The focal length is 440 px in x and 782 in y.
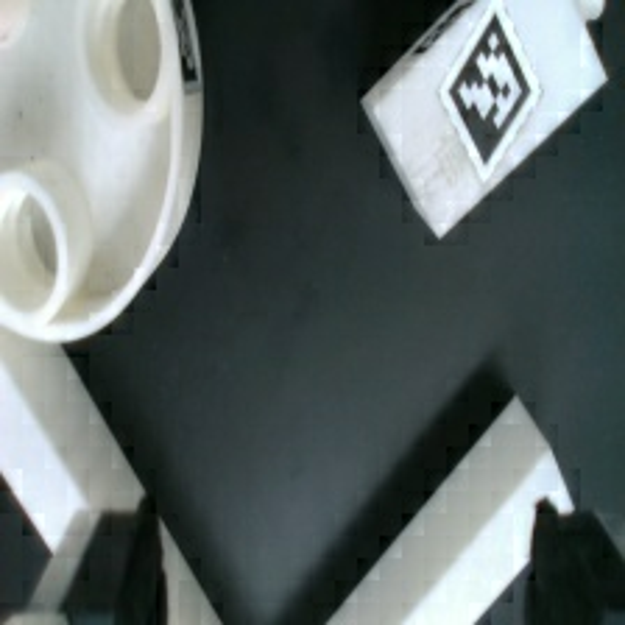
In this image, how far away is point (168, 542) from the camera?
205mm

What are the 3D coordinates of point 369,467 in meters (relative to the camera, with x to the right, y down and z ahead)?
(0.025, 0.042, 0.208)

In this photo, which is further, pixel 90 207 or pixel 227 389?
pixel 227 389

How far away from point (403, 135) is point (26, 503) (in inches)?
6.41

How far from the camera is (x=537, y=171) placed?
0.188 meters

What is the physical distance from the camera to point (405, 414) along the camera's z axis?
0.204 metres

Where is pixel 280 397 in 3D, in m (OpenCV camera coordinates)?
(-0.017, 0.023, 0.201)

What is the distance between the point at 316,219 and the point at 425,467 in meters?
0.085

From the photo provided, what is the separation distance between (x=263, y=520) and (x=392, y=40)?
13.4 cm

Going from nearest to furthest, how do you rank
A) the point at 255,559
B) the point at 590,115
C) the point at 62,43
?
the point at 62,43 → the point at 590,115 → the point at 255,559

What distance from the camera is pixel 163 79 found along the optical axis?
5.82 inches

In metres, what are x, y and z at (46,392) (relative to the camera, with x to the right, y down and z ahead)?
(-0.108, 0.019, 0.177)

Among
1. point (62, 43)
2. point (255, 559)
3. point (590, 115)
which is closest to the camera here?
point (62, 43)

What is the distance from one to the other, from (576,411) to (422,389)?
73mm

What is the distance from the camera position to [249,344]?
19.6cm

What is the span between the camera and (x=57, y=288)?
15.9 centimetres

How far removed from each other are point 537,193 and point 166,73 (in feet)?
0.498

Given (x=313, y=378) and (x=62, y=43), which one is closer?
(x=62, y=43)

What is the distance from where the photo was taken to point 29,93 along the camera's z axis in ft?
0.548

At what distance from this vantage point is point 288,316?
0.195m

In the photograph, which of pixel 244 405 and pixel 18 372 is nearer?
pixel 18 372

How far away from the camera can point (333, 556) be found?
215 millimetres

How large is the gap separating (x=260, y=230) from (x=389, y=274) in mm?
57
